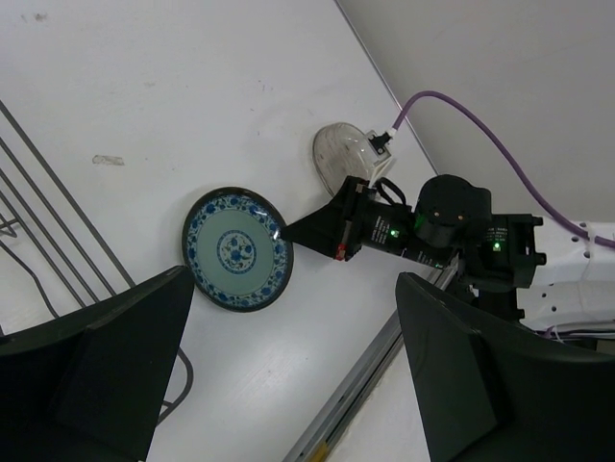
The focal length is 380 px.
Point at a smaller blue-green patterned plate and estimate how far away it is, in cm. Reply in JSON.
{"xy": [237, 257], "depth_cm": 45.8}
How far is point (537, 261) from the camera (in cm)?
37.9
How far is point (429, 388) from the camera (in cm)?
10.9
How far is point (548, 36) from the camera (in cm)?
61.6
